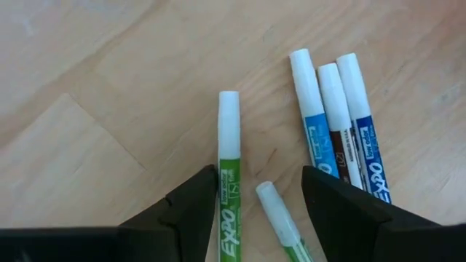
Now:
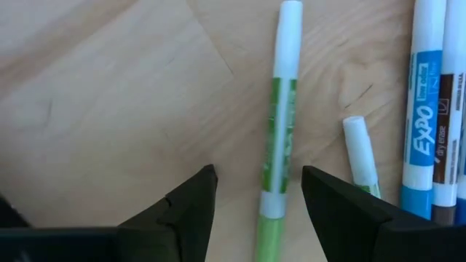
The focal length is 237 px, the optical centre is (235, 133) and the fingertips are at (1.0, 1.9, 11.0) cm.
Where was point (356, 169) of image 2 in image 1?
[277, 231]
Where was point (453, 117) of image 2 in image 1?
[351, 168]
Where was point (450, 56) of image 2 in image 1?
[333, 116]
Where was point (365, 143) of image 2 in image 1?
[280, 205]
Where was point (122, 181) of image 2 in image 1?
out of view
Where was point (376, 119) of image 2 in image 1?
[287, 180]
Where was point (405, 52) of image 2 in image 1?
[297, 116]
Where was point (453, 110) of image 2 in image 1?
[349, 162]
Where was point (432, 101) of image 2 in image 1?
[328, 157]
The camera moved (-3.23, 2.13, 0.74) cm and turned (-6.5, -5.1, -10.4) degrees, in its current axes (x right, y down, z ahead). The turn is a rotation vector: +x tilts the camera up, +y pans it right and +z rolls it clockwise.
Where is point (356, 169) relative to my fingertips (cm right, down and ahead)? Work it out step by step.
Match in image 1: (277, 231)
Lens distortion: small
Corrected for the turn = (277, 231) rotated by (6.5, 5.1, 10.4) degrees = (281, 210)
Parallax in x = 281 - 356 = -75 px
Pixels from centre = 281 - 235 = 46 px
Depth = (focal length * move right - pixels from centre * move ahead) / parallax = (237 * (-3.23) - 46 * 0.74) / (-75) = (-765.51 - 34.04) / (-75) = -799.55 / (-75) = 10.7 cm
Right of the camera = (x - centre x) * depth / focal length = (356 - 235) * 10.7 / 237 = 5.5 cm
Down from the camera = (y - centre y) * depth / focal length = (169 - 133) * 10.7 / 237 = 1.6 cm
From the fingertips = (right, down, depth) - fingertips = (5.5, 1.6, 10.7) - (1.0, 1.9, 11.0) = (4.5, -0.3, -0.3) cm
Is that point where the fingertips would close? maybe
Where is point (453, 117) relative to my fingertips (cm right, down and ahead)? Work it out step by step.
Match in image 1: (351, 168)
Lens distortion: small
Corrected for the turn = (351, 168) rotated by (6.5, 5.1, 10.4) degrees = (370, 165)
Parallax in x = 370 - 453 = -83 px
Pixels from centre = 370 - 235 = 135 px
Depth = (focal length * move right - pixels from centre * move ahead) / parallax = (237 * (-3.23) - 135 * 0.74) / (-83) = (-765.51 - 99.9) / (-83) = -865.41 / (-83) = 10.4 cm
Right of the camera ~ 9.8 cm
Down from the camera ~ -0.7 cm
From the fingertips = (right, down, depth) - fingertips = (9.8, -0.7, 10.4) - (1.0, 1.9, 11.0) = (8.8, -2.6, -0.6) cm
Is that point where the fingertips would close? no
